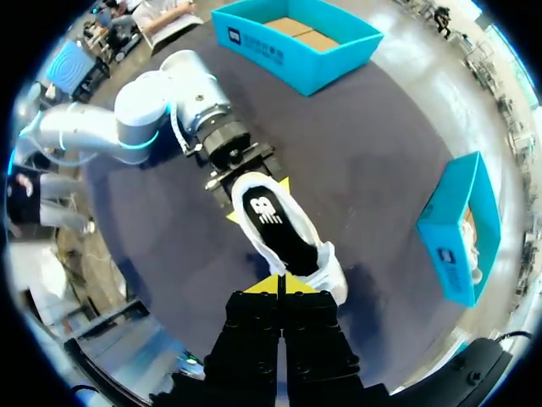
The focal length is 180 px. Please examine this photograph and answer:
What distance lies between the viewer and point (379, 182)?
35.4cm

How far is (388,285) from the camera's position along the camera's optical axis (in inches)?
13.59

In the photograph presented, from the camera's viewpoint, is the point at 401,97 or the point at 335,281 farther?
the point at 401,97

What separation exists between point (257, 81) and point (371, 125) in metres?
0.294

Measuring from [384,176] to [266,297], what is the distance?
0.380 metres

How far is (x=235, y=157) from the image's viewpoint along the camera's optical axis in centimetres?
24.9

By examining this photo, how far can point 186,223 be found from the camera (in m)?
0.325

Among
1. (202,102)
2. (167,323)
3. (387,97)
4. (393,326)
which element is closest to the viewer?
(202,102)

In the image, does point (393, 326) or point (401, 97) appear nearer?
point (393, 326)

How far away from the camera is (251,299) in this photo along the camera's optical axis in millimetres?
84

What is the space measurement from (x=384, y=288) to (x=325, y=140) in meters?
0.368

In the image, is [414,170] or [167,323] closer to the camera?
[167,323]

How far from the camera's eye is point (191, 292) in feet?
1.039

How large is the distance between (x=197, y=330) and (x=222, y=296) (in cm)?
12.8

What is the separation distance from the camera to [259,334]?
63 millimetres

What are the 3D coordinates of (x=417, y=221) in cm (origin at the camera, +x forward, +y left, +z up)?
(35.2, -33.7, -3.3)

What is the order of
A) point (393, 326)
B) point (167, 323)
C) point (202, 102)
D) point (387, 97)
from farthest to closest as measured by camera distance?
point (387, 97) → point (393, 326) → point (167, 323) → point (202, 102)

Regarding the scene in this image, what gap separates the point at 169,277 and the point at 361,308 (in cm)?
43.9

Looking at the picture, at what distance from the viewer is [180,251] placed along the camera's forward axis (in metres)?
0.320

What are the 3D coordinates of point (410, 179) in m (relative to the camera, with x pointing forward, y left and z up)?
(0.361, -0.319, 0.073)

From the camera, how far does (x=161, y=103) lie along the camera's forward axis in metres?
0.203

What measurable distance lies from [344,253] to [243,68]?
1.675ft

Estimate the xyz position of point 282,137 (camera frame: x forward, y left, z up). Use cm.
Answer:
(34.5, 0.1, 14.4)
